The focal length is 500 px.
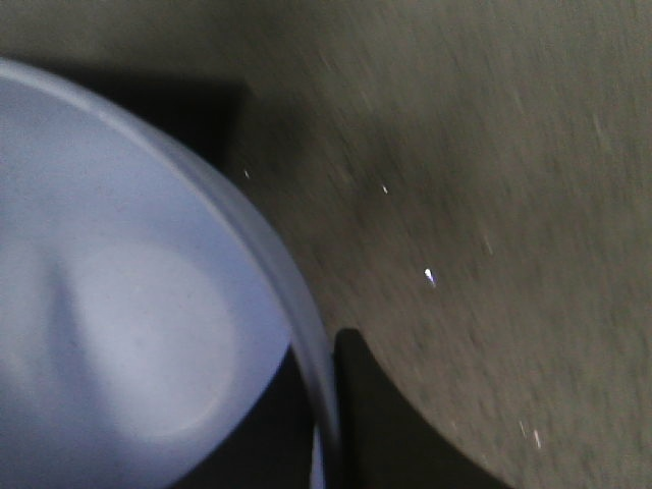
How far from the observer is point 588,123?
0.922 ft

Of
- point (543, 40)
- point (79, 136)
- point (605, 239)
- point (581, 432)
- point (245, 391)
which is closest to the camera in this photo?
point (79, 136)

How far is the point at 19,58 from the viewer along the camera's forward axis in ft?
1.136

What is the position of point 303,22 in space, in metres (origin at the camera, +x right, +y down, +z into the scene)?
(-0.017, -0.137, 0.325)

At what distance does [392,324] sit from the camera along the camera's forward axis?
10.34 inches

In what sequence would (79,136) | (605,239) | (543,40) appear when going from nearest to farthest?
(79,136), (605,239), (543,40)

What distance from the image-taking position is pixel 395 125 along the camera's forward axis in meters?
0.297

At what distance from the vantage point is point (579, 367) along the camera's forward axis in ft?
0.823

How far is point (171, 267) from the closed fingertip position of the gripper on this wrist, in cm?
5.7

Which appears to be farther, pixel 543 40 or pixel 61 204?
pixel 543 40

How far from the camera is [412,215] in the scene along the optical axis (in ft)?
0.921

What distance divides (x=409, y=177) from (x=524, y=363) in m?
0.116

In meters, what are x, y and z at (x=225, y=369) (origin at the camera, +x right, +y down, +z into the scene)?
(-0.030, 0.039, 0.145)

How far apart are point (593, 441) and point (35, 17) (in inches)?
17.17

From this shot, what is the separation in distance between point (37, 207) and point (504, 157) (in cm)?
23.3

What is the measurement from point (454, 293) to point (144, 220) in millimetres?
177

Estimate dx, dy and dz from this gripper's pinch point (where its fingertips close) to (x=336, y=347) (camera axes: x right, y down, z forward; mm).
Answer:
(1, -8, -11)

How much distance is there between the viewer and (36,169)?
5.14 inches

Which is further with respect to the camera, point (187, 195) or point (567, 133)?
point (567, 133)

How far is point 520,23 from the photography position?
0.304m

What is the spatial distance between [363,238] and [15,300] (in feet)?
0.567

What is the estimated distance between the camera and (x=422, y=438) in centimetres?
7.2

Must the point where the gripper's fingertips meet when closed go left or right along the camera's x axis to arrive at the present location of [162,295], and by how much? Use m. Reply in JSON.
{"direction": "left", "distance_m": 0.049}

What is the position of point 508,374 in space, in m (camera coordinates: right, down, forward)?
(0.090, 0.071, 0.252)

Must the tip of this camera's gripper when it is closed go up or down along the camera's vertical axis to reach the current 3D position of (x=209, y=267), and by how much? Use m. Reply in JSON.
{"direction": "up", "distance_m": 0.022}

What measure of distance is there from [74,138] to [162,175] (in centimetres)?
2.2

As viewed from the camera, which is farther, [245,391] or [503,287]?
[503,287]
